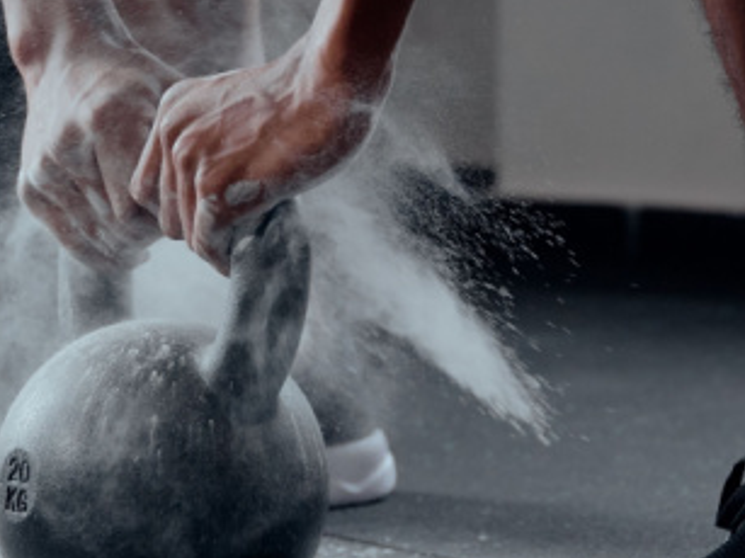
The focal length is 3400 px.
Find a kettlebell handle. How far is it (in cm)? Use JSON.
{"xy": [243, 323], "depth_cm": 193.4}
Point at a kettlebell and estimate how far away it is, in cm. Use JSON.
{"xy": [166, 459], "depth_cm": 193.6}
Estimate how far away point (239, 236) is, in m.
1.926
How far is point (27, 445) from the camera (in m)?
1.985
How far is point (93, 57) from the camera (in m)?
2.057
